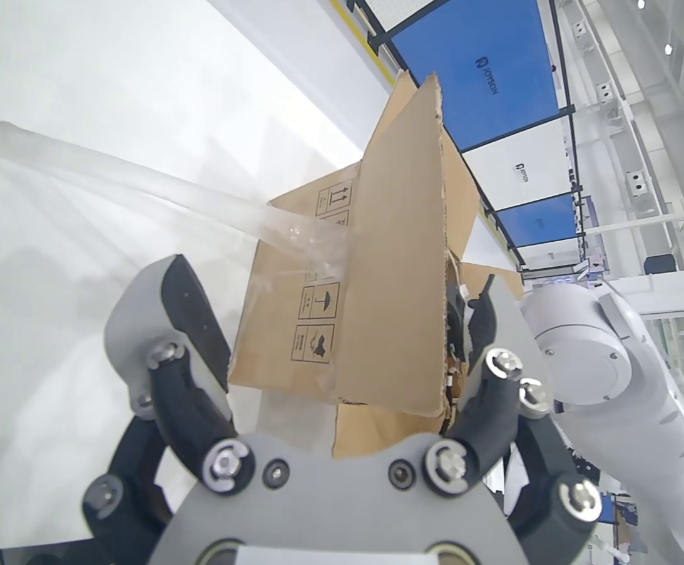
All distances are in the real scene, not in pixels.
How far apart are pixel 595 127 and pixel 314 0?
20.252ft

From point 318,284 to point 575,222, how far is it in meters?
4.998

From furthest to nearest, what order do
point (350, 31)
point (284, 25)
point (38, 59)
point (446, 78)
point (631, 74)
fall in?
1. point (631, 74)
2. point (446, 78)
3. point (350, 31)
4. point (284, 25)
5. point (38, 59)

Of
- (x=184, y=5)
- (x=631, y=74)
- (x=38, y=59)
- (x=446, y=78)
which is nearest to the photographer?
(x=38, y=59)

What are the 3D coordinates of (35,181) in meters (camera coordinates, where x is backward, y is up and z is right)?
(-0.224, 0.081, -0.252)

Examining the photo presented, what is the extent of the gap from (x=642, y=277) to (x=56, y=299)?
786.1 centimetres

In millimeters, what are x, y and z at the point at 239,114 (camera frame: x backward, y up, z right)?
(-387, 228, -139)

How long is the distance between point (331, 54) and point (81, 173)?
6.354 feet

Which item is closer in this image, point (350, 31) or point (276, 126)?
point (276, 126)

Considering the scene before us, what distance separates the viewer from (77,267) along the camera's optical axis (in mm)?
244

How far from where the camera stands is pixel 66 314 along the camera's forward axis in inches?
9.29

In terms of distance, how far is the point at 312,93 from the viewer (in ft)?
5.076

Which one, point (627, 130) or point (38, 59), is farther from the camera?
point (627, 130)

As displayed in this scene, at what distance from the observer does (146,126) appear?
11.57 inches

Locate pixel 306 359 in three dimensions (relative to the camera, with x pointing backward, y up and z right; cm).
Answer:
(-25.2, -6.4, -2.9)

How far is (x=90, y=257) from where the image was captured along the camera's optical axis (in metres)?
0.252

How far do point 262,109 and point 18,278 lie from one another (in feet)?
1.145

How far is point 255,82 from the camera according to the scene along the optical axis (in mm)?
413

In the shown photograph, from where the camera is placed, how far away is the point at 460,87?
2324mm

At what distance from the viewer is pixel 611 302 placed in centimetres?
24.8

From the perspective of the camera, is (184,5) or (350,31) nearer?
(184,5)

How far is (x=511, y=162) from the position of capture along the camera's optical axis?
3.075m

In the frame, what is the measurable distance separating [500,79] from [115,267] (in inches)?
114.23
